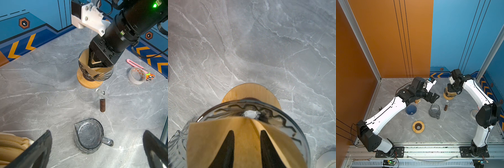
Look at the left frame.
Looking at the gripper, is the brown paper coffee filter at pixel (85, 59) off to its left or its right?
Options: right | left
left
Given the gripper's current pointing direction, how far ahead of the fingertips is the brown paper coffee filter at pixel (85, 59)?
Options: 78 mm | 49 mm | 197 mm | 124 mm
197 mm
